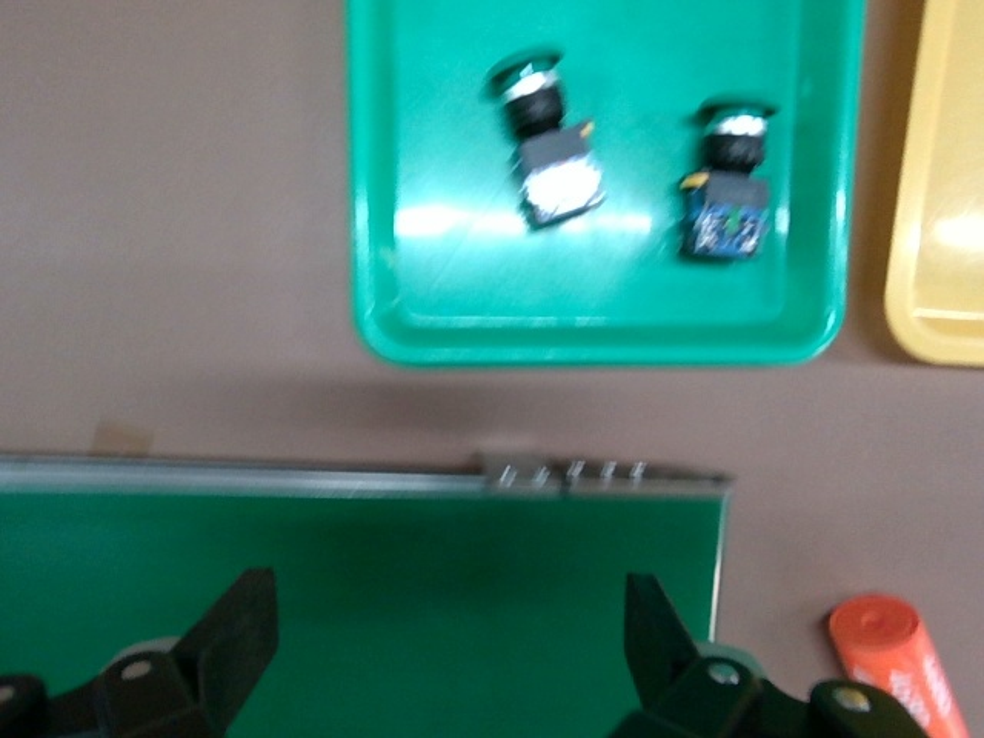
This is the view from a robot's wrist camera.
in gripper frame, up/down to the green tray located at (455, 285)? 0.087 m up
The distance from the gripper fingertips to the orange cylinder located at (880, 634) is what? 0.290 m
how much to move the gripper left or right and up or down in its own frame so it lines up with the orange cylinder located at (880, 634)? 0.225 m right / 0.104 m down
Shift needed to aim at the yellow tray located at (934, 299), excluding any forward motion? 0.260 m right / 0.080 m up
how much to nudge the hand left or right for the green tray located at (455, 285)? 0.009 m left
